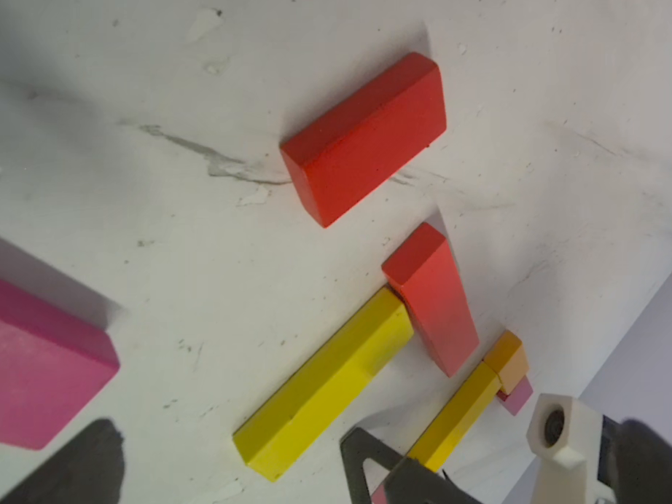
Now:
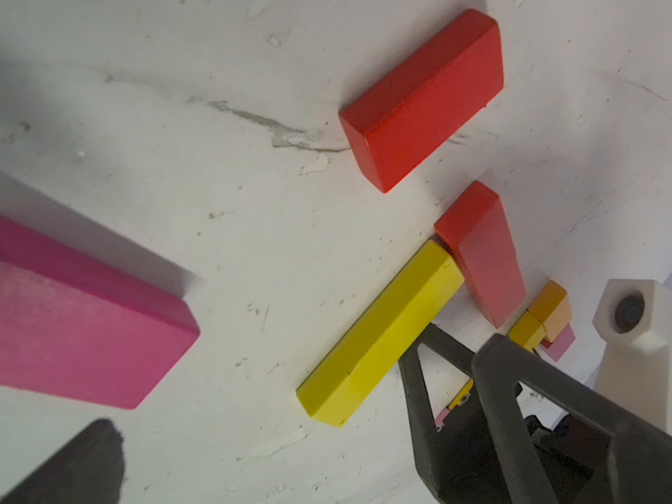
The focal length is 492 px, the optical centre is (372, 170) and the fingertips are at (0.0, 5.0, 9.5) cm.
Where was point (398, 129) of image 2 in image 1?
[338, 164]
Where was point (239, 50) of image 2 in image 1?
[174, 76]
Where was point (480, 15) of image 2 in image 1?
[423, 59]
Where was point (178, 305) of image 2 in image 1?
[100, 337]
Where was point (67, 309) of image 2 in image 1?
out of view
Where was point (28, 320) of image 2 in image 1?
out of view
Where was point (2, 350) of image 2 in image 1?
out of view
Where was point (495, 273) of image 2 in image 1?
[446, 319]
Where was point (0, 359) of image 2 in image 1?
out of view
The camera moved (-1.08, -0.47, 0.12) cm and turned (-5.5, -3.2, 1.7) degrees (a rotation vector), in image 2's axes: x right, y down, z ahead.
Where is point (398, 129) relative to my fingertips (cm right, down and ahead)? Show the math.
Same point in image 1: (338, 164)
Lens distortion: small
Without the rotation = (338, 164) rotated by (5.5, 3.2, -1.7) degrees = (365, 117)
Disparity in x = 365 - 398 = -33 px
Pixels from centre = 365 - 372 = -7 px
Depth = (focal length * move right - pixels from centre * move ahead) / disparity = (492 * (-1.08) - (-7) * 0.12) / (-33) = (-531.36 - (-0.84)) / (-33) = -530.52 / (-33) = 16.1 cm
Right of the camera = (x - centre x) * depth / focal length = (398 - 372) * 16.1 / 492 = 0.9 cm
Down from the camera = (y - centre y) * depth / focal length = (129 - 170) * 16.1 / 492 = -1.3 cm
From the fingertips = (right, down, depth) - fingertips = (0.9, -1.3, 16.1) - (0.0, 5.0, 9.5) = (0.9, -6.3, 6.6) cm
Is that point where the fingertips would close? no
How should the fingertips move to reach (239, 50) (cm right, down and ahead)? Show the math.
Same point in image 1: (174, 76)
Lens distortion: small
Without the rotation = (174, 76) rotated by (5.5, 3.2, -1.7) degrees = (198, 34)
Disparity in x = 198 - 239 = -41 px
Pixels from centre = 198 - 372 = -174 px
Depth = (focal length * move right - pixels from centre * move ahead) / disparity = (492 * (-1.08) - (-174) * 0.12) / (-41) = (-531.36 - (-20.88)) / (-41) = -510.48 / (-41) = 12.5 cm
Right of the camera ≈ -3.3 cm
Down from the camera ≈ -2.8 cm
From the fingertips = (right, down, depth) - fingertips = (-3.3, -2.8, 12.5) - (0.0, 5.0, 9.5) = (-3.3, -7.8, 3.0) cm
Is that point where the fingertips would close? no
